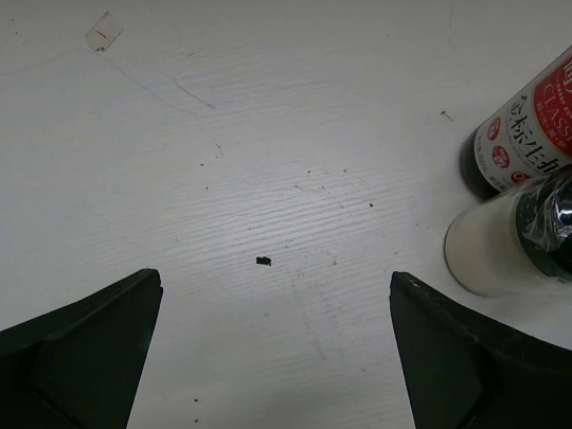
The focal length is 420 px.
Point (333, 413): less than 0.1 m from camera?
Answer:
No
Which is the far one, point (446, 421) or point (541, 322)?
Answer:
point (541, 322)
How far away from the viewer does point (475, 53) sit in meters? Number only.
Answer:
0.327
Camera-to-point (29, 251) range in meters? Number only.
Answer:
0.282
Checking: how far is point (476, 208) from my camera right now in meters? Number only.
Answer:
0.268
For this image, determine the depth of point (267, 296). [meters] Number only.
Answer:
0.280
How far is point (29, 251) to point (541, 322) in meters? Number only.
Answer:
0.357
